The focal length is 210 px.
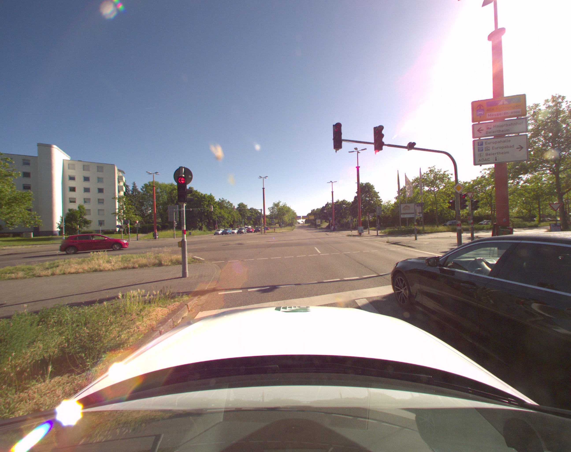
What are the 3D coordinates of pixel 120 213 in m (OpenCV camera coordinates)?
(-38.31, -2.58, 48.31)

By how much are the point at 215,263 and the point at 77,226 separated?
2036 inches

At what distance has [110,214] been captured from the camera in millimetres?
48126

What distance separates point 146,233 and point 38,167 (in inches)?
972

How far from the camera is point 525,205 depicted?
71.9m

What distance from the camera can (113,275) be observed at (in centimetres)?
754

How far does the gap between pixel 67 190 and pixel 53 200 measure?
512cm

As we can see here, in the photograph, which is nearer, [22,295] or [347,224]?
[22,295]

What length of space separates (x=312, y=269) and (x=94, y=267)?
878cm

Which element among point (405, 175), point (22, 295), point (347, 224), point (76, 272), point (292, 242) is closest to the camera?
point (22, 295)

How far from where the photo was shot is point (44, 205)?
47387mm

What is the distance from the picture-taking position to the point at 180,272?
7.63 m

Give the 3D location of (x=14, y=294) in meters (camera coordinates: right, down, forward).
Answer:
(-7.13, 1.79, 5.53)

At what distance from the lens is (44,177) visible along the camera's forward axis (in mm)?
47499

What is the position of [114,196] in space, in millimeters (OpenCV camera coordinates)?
(-46650, -7518, 56909)

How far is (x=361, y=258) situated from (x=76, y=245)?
66.3 feet

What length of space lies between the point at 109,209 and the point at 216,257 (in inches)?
2467

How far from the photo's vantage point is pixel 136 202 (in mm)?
79056

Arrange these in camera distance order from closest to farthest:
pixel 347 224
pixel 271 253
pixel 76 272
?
pixel 76 272
pixel 271 253
pixel 347 224

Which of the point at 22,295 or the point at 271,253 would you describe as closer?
the point at 22,295

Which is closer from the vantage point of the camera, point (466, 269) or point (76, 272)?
point (466, 269)

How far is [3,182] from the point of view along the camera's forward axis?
37.9 m

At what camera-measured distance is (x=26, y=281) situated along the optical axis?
7.15 metres
